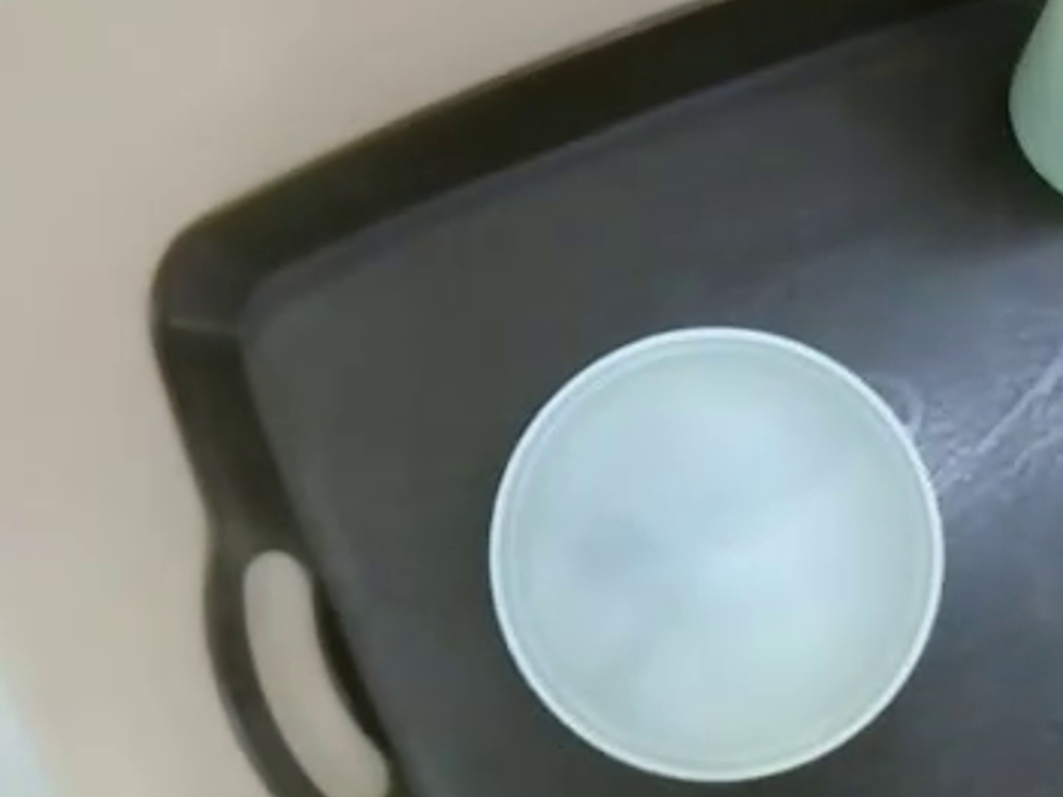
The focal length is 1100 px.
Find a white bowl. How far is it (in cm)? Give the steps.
Pixel: (717, 550)
Edges: (717, 327), (717, 783)
Span in pixels = 783 − 327 = 456 px
Actual span ≈ 12.7 cm
Distance = focal length × actual span / span in pixels = 1100 × 12.7 / 456 = 30.6 cm
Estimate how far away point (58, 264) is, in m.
0.307
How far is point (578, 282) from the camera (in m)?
0.322
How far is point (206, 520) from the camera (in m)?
0.315
